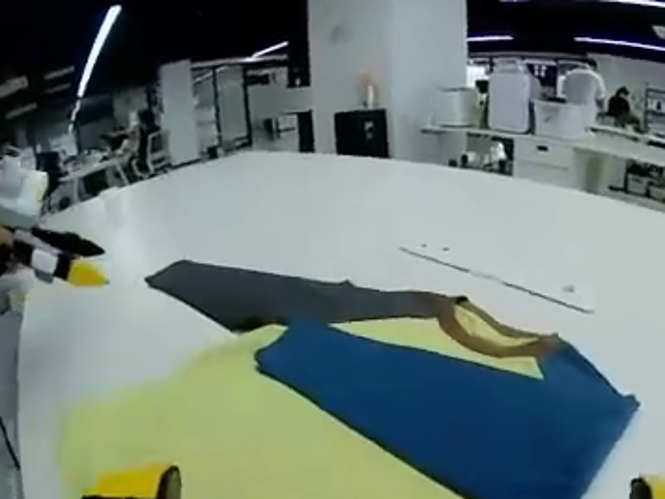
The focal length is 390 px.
Checking: how far is the spot at (335, 0) from the dark sleeve at (258, 296)? I need it in inches. 121.8 inches
Checking: how far is the spot at (172, 296) from the spot at (402, 79)? I need it in inches. 103.8 inches
Checking: how far is the spot at (561, 114) from the spot at (606, 309)? I need it in inches. 80.9 inches
Checking: how far is the spot at (566, 245) from the spot at (99, 296)? I need it in inches. 30.0 inches
How much larger is the depth of the spot at (402, 79) than that of the dark sleeve at (258, 296)? I need it in inches. 86.7 inches
Which has the lower depth value, the spot at (566, 245) or the spot at (606, 309)? The spot at (606, 309)
Depth-wise, the spot at (335, 0) or the spot at (99, 296): which comes first? The spot at (99, 296)
Is it more than 10 inches from the camera to the spot at (172, 296)? Yes
